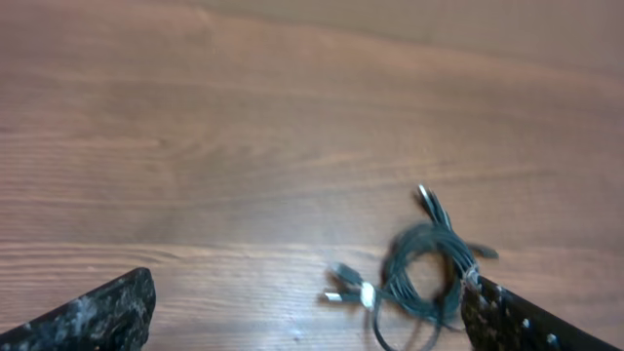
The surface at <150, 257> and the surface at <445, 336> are 29.8cm apart.
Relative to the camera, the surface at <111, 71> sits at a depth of 39.7cm.
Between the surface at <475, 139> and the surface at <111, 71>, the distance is 50.5cm.
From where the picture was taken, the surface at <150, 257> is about 29.7cm away.
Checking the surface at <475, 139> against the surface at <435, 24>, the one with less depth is the surface at <475, 139>.
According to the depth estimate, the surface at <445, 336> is 31.4cm from the camera.
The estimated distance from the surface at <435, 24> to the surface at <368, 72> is 16.4cm.
